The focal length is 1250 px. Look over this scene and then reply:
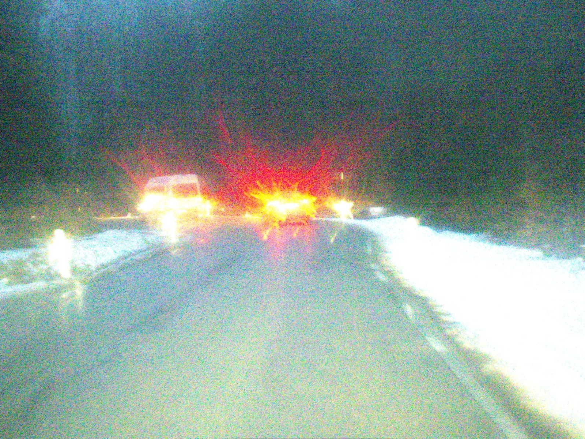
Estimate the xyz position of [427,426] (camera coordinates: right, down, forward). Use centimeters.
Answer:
(89, 135, 825)

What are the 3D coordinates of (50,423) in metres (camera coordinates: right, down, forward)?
(-1.61, 1.34, 8.31)

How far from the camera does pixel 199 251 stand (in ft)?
131

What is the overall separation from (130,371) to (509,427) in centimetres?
372

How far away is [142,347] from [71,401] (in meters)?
3.25

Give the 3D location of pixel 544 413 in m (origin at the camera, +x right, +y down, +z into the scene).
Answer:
(1.82, 1.39, 9.05)

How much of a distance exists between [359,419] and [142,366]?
10.5 feet

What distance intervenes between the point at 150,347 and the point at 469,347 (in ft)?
10.6

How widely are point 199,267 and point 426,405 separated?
30952 millimetres

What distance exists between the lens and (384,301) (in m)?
17.1

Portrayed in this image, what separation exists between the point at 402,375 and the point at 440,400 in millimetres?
1270

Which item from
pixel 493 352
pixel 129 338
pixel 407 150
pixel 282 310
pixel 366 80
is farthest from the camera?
pixel 366 80

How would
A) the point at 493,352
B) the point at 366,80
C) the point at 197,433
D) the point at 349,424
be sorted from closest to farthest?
1. the point at 197,433
2. the point at 349,424
3. the point at 493,352
4. the point at 366,80

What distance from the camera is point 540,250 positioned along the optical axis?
31047mm

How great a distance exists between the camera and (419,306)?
16766 millimetres

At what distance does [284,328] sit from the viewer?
14079 mm

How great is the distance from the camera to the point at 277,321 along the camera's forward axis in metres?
14.6

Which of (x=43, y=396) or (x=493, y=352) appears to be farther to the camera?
(x=493, y=352)

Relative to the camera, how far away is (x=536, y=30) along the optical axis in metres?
33.1

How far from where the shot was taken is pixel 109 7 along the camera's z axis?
5414cm

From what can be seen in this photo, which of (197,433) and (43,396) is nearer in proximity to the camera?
(197,433)

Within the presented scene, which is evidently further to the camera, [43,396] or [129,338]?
[129,338]

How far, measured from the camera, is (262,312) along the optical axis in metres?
16.1
